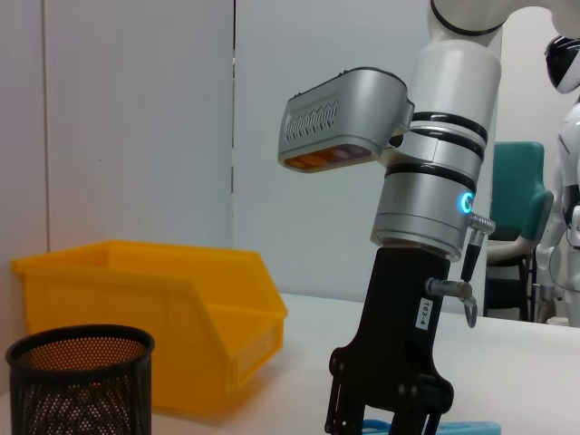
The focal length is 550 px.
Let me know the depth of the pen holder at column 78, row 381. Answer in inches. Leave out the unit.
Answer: 11.6
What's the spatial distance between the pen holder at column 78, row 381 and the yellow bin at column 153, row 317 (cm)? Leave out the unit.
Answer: 16.5
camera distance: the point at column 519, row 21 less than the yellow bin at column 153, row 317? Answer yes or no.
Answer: No.
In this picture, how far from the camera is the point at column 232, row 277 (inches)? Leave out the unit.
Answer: 22.5
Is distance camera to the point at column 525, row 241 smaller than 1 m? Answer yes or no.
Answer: No.
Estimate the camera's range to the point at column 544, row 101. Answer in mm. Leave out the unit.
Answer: 2282
